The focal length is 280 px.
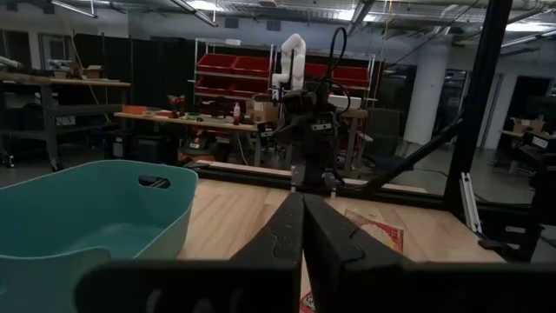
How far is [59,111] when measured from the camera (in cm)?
346.9

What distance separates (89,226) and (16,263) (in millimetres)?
249

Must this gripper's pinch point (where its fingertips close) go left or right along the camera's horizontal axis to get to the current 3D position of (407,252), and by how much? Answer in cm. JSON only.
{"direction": "right", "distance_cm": 22.5}

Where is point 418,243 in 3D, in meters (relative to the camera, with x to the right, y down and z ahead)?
(0.275, 0.168, 0.557)

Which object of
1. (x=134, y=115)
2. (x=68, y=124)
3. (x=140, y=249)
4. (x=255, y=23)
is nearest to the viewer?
(x=140, y=249)

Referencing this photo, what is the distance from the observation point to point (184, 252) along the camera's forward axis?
1.476 feet

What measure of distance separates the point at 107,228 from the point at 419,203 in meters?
0.73

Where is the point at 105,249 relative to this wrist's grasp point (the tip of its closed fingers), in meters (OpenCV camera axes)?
(-0.165, 0.061, 0.137)

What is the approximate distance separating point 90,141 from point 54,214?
421.7 cm

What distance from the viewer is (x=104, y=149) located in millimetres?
3220

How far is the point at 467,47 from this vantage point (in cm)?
471.3

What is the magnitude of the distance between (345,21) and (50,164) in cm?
488.1

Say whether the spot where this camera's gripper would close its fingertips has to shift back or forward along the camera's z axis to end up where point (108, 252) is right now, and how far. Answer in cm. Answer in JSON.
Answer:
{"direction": "forward", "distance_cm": 14.1}

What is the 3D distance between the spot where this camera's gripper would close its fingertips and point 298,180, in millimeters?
692

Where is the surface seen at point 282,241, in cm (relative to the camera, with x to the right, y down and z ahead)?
(0.1, 2.0, 6.7)

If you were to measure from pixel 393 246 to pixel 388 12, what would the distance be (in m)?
5.05

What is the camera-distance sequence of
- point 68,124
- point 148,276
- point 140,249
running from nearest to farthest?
point 148,276 → point 140,249 → point 68,124

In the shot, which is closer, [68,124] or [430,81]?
[68,124]

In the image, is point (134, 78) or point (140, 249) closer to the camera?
point (140, 249)

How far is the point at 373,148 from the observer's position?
345.0 cm

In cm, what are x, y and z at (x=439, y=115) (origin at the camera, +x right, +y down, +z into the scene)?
(276.4, -77.4, 485.6)

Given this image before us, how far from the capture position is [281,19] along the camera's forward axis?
4.91 metres

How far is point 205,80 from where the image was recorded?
412.3 centimetres

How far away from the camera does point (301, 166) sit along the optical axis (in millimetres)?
839

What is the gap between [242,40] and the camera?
5029 mm

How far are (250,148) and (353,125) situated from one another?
1401 mm
